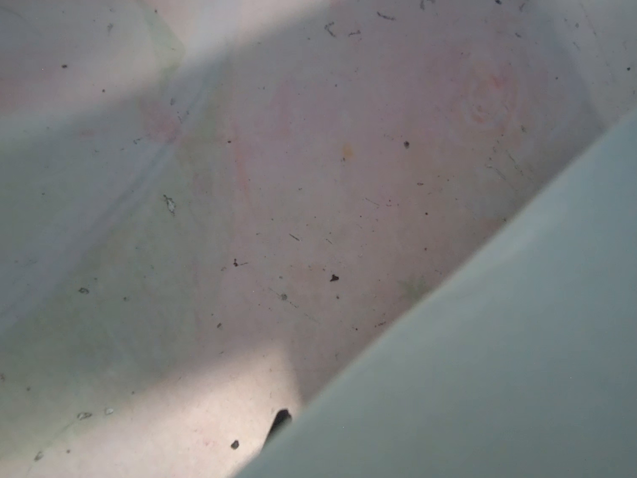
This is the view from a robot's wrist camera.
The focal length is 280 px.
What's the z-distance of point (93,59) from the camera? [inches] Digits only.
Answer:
4.8
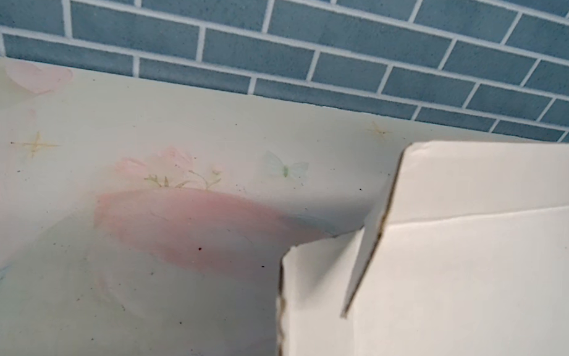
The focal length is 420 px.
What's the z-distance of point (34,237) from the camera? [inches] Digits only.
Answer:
10.0
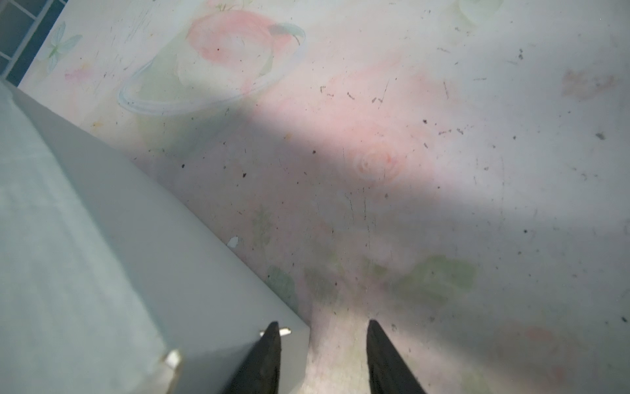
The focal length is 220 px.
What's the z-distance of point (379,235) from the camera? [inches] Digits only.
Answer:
6.7
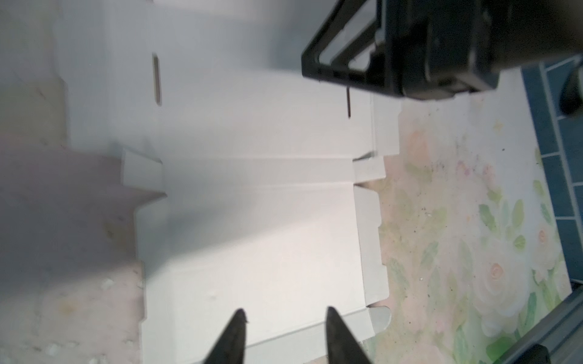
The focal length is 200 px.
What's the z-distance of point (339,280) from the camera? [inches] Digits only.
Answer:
8.8
